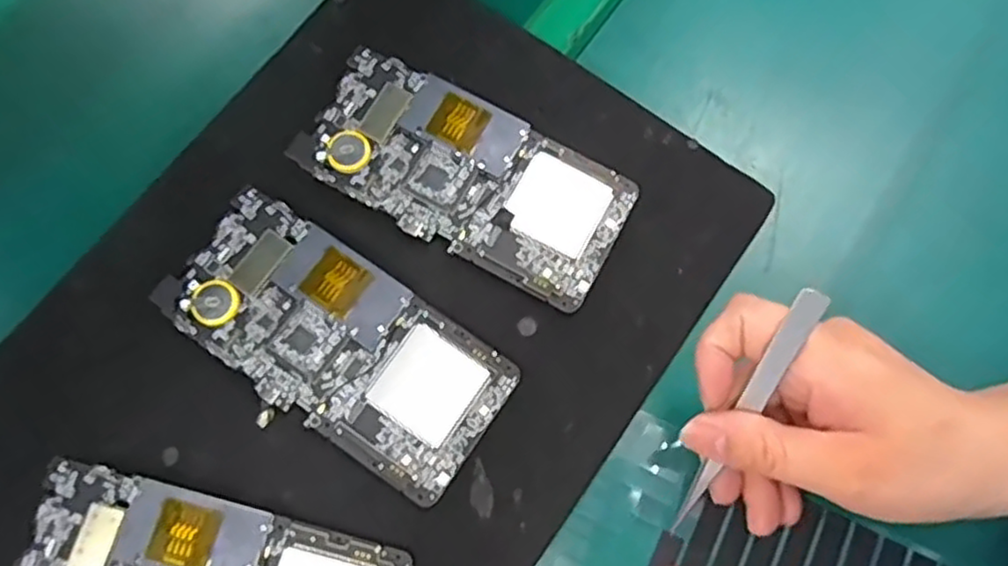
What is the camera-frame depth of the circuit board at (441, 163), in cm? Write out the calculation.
Edge pixels: (326, 107), (608, 254)
Actual size across the line of sight ≈ 15.2 cm
Apparent size = sqrt((608 - 326)^2 + (254 - 107)^2) = 318 px
Focal length ≈ 700 px
Distance from the camera = focal length * actual size / apparent size = 700 * 15.2 / 318 = 33.5 cm
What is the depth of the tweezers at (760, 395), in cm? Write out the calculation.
Edge pixels: (818, 291), (674, 532)
Actual size across the line of sight ≈ 11.2 cm
Apparent size = sqrt((818 - 674)^2 + (532 - 291)^2) = 281 px
Distance from the camera = focal length * actual size / apparent size = 700 * 11.2 / 281 = 27.9 cm
